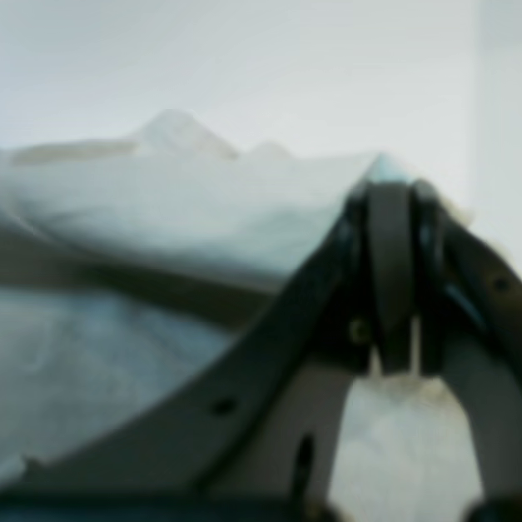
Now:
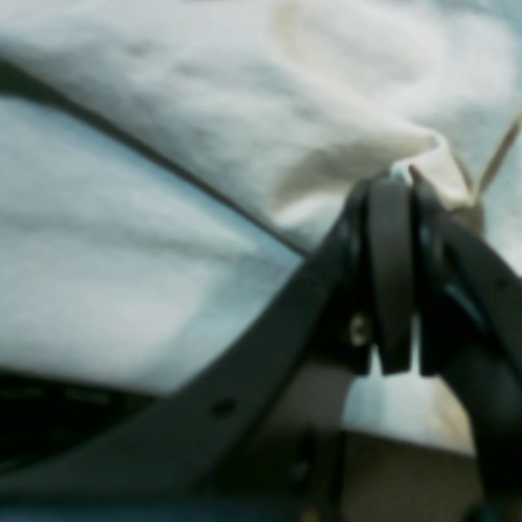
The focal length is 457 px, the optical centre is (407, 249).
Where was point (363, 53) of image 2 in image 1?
out of view
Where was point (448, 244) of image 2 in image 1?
on the gripper
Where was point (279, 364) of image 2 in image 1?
on the gripper
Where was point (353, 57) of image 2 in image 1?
out of view
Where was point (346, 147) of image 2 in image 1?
out of view
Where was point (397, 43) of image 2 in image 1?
out of view
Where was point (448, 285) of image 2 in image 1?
on the gripper
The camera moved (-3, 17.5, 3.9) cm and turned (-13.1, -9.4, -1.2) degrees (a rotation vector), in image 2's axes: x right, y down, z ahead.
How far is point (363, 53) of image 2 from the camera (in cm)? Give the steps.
In image 1: out of view, so can't triangulate
Depth by eye ≈ 13.4 cm
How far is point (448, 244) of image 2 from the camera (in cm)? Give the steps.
In image 1: it moves with the camera, so can't triangulate
Depth by eye ≈ 9.5 cm
